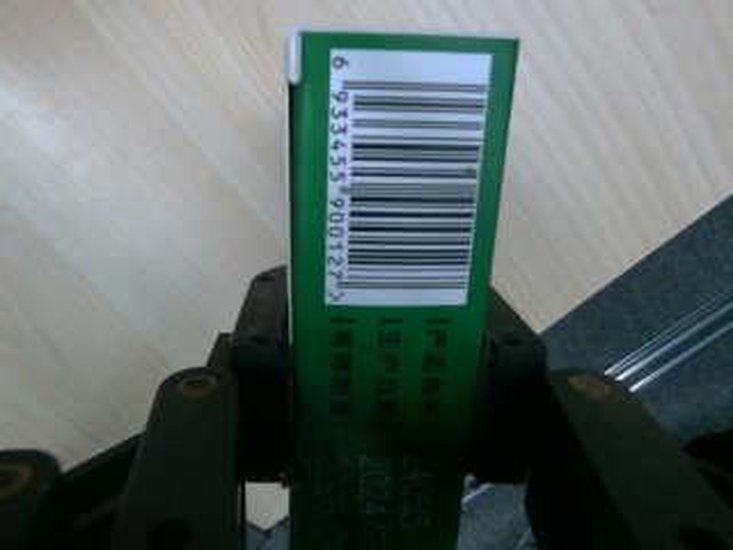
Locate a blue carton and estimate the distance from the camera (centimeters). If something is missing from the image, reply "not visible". not visible
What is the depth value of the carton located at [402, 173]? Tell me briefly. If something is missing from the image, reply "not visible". I'd estimate 7.0 cm.
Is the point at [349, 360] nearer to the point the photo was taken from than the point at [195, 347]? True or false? true
